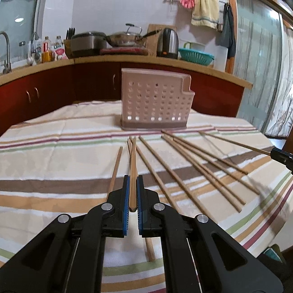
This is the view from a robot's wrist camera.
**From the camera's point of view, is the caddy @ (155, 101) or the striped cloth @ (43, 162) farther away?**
caddy

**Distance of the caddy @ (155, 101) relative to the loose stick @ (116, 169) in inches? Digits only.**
7.1

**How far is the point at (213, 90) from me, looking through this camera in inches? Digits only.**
25.7

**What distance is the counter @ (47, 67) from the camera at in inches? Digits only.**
21.3

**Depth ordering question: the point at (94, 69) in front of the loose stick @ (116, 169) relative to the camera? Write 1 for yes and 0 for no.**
0

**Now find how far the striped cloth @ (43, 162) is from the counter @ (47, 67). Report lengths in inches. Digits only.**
26.4

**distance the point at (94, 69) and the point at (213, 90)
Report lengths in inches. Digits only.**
28.7

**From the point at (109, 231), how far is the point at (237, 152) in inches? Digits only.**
14.8

